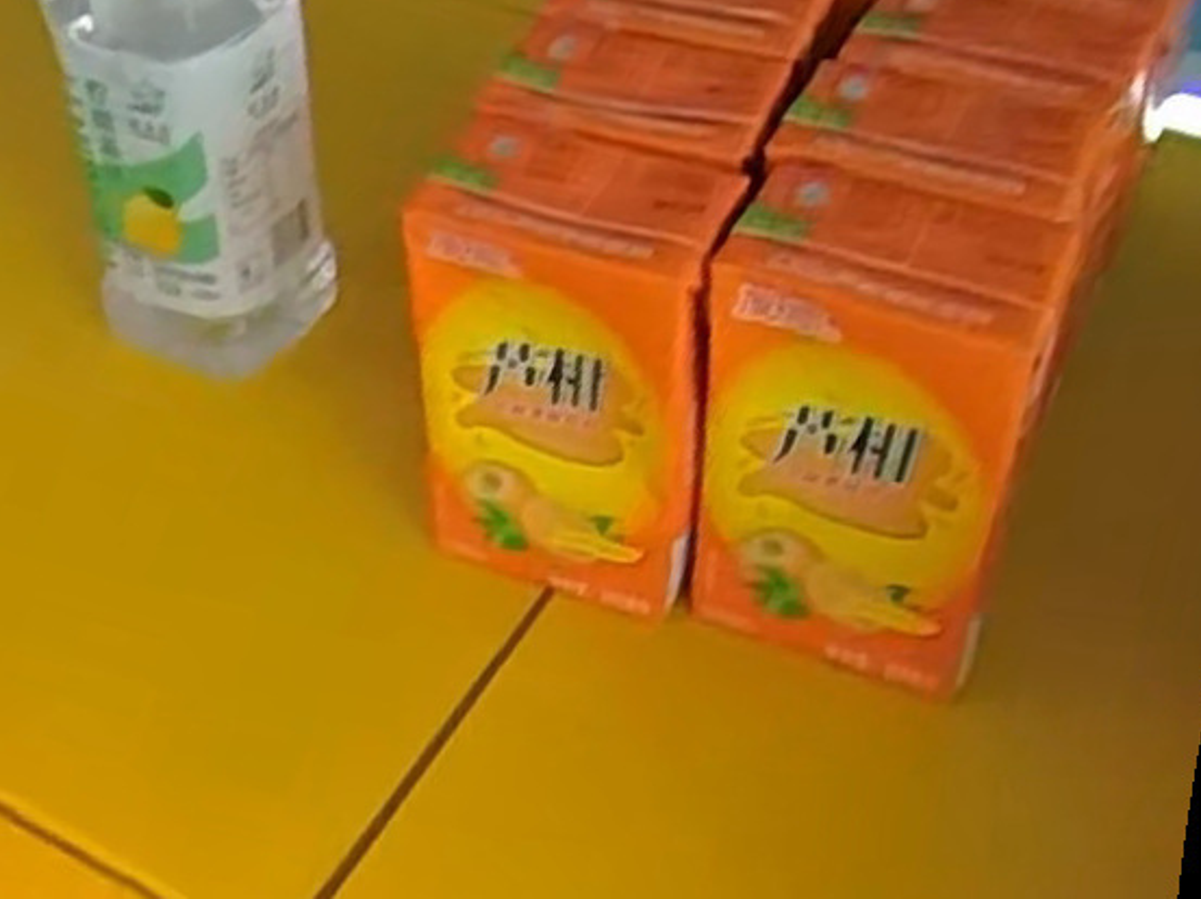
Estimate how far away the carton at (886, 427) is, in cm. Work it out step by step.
Opposite edges: (920, 186), (788, 644)
Real size ≈ 10.5 cm
Size in pixels = sqrt((920 - 788)^2 + (644 - 186)^2) = 477 px
Focal length ≈ 1640 px
Depth = focal length * real size / size in pixels = 1640 * 10.5 / 477 = 36.1 cm
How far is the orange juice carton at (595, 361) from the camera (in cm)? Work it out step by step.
Opposite edges: (572, 127), (572, 593)
Real size ≈ 10.9 cm
Size in pixels = 593 - 127 = 466 px
Depth = focal length * real size / size in pixels = 1640 * 10.9 / 466 = 38.4 cm
